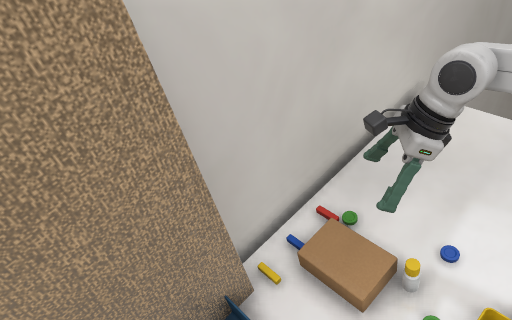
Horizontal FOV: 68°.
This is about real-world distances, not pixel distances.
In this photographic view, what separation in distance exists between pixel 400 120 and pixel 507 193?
0.361 metres

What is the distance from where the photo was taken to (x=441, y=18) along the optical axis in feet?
3.102

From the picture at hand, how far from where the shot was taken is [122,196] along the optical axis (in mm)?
415

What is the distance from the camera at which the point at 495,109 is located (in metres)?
1.641

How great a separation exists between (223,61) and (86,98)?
0.771ft

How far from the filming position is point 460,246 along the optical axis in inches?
26.24

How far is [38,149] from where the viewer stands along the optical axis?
33.5cm

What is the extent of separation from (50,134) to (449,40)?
1038 mm

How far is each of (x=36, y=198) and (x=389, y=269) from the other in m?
0.522

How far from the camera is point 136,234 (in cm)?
45.0

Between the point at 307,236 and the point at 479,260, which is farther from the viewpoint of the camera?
the point at 307,236

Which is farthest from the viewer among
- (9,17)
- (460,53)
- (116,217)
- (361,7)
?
(361,7)

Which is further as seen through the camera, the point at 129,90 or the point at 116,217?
the point at 116,217

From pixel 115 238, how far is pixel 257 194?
329 mm

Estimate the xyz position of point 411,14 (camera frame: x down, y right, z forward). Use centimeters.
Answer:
(-32.3, 34.5, 83.8)

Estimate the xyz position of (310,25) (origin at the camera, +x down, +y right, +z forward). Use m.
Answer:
(-0.224, 0.091, 0.630)

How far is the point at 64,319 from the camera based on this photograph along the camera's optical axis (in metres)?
0.428

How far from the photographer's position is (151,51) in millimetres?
457

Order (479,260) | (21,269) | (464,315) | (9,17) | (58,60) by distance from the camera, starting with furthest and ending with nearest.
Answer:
(479,260) > (464,315) > (21,269) > (58,60) > (9,17)

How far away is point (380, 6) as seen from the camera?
0.745 metres

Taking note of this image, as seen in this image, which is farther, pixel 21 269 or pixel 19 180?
pixel 21 269

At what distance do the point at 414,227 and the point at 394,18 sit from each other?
17.10 inches

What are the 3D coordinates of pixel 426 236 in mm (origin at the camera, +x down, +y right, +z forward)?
(141, 313, 694)
